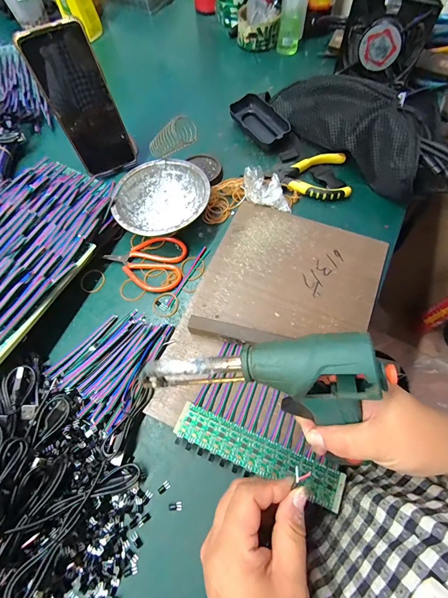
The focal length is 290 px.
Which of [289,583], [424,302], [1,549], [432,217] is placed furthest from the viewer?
[424,302]

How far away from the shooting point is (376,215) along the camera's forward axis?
0.400 meters

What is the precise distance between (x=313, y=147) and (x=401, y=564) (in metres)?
0.487

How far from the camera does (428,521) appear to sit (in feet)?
0.645

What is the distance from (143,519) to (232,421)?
11.8cm

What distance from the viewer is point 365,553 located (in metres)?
0.218

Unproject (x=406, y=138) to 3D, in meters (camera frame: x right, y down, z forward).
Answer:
(0.228, -0.201, 0.362)

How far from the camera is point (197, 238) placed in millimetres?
401

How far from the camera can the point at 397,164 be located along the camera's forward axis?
1.210 ft

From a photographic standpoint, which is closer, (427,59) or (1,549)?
(1,549)

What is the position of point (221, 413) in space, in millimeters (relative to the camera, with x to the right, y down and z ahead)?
(-3, 117, 297)

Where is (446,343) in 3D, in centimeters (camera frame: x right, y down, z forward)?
(75.0, 15.0, 97.7)

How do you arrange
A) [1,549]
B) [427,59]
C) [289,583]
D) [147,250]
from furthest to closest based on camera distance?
[427,59]
[147,250]
[1,549]
[289,583]

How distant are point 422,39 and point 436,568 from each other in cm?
63.6

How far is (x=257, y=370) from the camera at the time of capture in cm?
19.9

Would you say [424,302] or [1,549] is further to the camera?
[424,302]

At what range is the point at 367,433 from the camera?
20.3 centimetres

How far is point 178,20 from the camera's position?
0.684 metres

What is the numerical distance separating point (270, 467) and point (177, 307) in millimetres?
199

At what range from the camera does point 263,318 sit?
13.28 inches

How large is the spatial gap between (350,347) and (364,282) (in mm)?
197

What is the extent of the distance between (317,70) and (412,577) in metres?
0.704

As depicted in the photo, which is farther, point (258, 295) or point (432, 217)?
point (432, 217)
